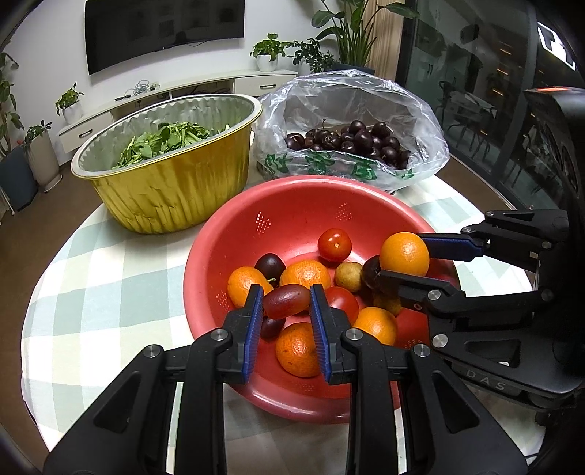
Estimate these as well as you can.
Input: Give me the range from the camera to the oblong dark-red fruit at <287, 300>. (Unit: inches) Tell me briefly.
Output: The distance between the lens and the oblong dark-red fruit at <287, 300> is 4.5in.
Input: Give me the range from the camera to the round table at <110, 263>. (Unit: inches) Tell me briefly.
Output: The distance between the lens and the round table at <110, 263> is 7.6in.
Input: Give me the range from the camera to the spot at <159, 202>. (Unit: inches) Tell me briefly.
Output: The distance between the lens and the spot at <159, 202> is 7.6in.
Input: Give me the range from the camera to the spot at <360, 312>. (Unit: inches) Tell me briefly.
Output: The distance between the lens and the spot at <360, 312> is 5.8in.
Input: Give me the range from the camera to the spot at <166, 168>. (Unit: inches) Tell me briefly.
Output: The distance between the lens and the spot at <166, 168> is 6.4in.
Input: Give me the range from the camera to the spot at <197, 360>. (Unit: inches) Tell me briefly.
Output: The distance between the lens and the spot at <197, 360> is 2.5in.
